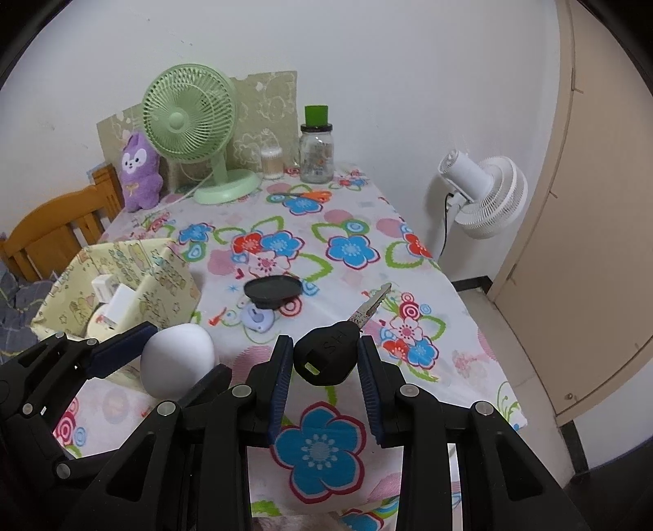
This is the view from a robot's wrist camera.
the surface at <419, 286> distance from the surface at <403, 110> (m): 0.567
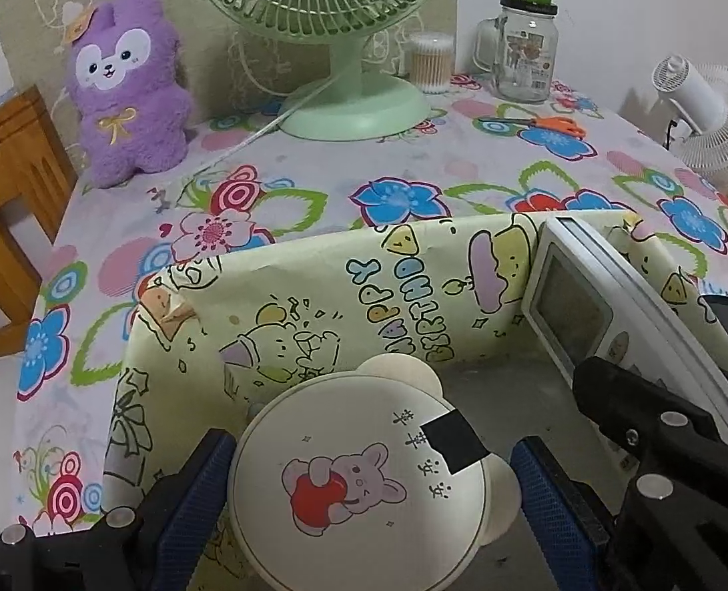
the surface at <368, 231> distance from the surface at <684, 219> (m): 0.342
